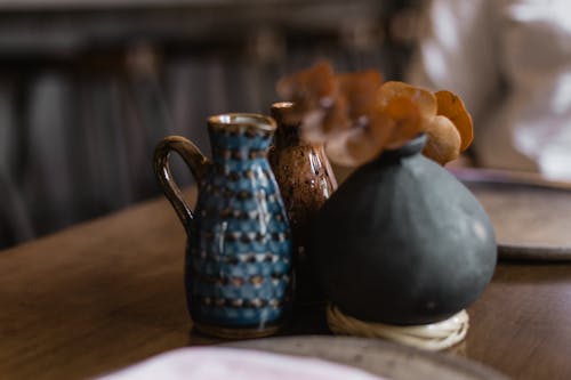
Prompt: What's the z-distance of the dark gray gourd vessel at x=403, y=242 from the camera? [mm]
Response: 741

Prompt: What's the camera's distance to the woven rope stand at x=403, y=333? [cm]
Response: 76.8

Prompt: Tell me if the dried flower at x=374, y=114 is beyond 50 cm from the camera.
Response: yes

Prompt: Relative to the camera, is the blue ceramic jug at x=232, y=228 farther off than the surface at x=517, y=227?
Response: no

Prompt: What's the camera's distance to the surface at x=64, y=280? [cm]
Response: 92.7

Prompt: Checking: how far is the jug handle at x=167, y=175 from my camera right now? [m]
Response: 0.842

